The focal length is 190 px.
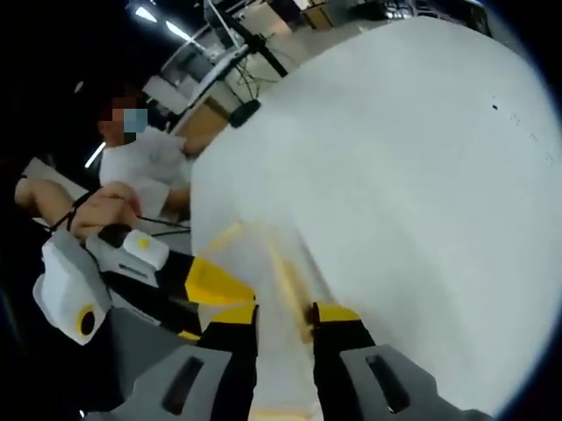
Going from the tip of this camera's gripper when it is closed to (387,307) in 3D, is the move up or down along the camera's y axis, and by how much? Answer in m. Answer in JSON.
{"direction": "down", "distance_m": 0.030}

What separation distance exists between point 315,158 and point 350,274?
0.17 m

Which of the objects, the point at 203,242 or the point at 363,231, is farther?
the point at 203,242

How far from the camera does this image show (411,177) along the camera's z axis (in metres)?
0.17

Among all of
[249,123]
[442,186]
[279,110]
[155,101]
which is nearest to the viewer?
[442,186]

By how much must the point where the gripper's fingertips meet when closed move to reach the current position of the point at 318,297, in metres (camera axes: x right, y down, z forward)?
(0.025, 0.031, 0.056)

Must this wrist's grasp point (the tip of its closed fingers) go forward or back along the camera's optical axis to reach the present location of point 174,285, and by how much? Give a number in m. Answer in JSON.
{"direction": "back", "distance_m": 0.031}

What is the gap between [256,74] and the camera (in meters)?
0.70

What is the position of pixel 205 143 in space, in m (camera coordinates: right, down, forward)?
(-0.368, -0.346, 0.775)

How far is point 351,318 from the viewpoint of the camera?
83 millimetres

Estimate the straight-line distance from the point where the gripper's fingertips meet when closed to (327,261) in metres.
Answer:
0.07

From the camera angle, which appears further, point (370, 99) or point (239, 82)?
point (239, 82)

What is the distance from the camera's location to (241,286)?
0.11 meters

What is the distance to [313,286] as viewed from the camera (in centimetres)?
19.1

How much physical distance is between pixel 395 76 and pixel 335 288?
370 millimetres

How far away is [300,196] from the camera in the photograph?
247mm

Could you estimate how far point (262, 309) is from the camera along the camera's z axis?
216mm

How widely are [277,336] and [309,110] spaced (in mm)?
372

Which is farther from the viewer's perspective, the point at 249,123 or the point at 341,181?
the point at 249,123

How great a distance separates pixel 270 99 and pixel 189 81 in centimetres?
324.1

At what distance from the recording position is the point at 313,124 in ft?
0.95

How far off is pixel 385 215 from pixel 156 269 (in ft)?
0.67

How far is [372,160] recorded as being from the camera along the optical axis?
203 mm

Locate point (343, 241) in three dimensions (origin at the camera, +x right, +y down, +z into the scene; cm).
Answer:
(6.4, 2.7, 19.2)

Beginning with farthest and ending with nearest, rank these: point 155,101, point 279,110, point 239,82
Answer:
1. point 155,101
2. point 239,82
3. point 279,110

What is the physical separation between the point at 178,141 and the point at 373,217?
944 millimetres

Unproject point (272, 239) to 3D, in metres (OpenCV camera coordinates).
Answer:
(-0.015, 0.030, 0.248)
